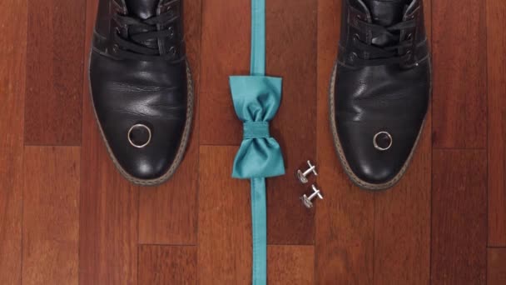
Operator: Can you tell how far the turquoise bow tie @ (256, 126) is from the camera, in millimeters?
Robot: 801 mm.
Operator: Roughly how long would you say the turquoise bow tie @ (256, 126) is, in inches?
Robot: 4.4 in.
